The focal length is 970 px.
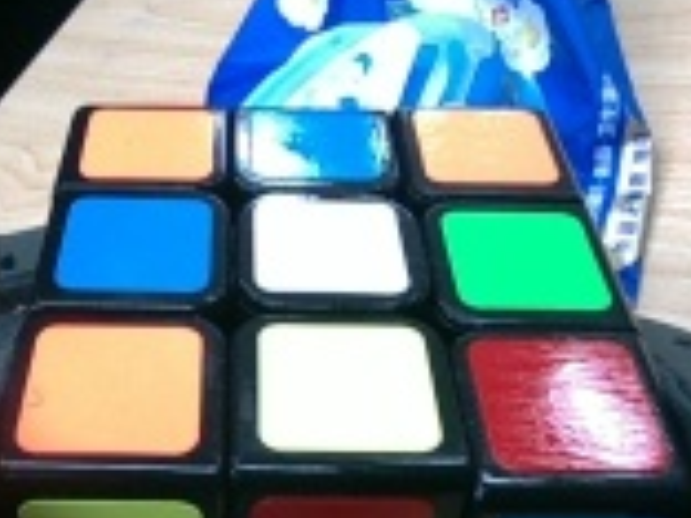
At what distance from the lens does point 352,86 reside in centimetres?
28.3

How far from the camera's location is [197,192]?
0.327 feet

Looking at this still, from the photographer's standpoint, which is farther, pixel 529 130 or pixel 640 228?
pixel 640 228

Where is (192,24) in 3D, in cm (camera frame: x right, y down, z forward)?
(-7.4, -11.2, 46.5)

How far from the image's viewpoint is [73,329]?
84 mm

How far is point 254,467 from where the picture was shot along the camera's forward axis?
7.4 centimetres

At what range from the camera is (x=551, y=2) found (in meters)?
0.280

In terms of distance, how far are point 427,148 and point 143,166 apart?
32mm

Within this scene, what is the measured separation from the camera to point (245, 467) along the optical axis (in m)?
0.074

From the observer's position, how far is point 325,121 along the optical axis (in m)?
0.115

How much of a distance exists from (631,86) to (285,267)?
8.55 inches

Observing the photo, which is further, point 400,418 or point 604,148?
point 604,148

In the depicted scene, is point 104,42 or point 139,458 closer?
point 139,458

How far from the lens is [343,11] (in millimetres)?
334

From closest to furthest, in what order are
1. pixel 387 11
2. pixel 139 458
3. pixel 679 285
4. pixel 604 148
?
pixel 139 458, pixel 679 285, pixel 604 148, pixel 387 11

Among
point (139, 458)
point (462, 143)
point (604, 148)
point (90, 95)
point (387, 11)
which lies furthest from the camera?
point (90, 95)

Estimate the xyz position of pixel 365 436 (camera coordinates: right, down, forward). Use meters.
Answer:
(0.001, 0.014, 0.078)

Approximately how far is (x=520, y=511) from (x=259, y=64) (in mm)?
276

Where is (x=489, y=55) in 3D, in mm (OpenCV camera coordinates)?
(40, -57, 283)

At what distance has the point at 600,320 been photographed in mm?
93

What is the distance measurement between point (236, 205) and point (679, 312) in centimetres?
17.0

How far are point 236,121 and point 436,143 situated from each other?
0.023 m
